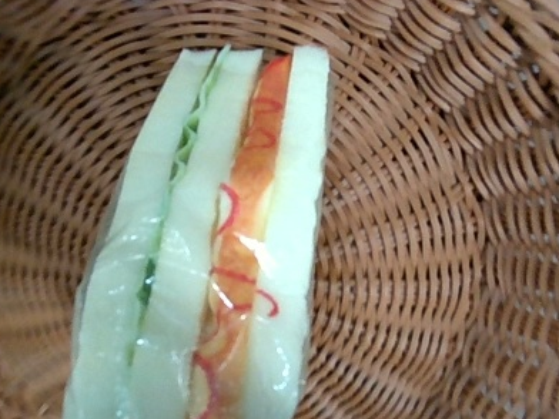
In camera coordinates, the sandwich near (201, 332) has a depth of 118 mm.
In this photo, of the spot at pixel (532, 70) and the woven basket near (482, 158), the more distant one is the woven basket near (482, 158).
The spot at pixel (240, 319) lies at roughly 121 mm from the camera.
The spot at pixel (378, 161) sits 210 mm from the camera.
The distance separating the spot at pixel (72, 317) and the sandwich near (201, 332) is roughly 135 mm.
